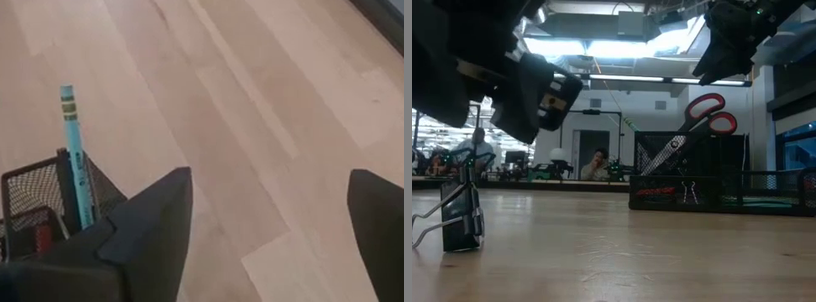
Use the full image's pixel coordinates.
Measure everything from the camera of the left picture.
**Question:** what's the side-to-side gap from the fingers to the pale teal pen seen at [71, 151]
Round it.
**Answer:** 11 centimeters left.

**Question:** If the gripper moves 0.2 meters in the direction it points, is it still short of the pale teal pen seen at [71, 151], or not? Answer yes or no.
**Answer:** No.

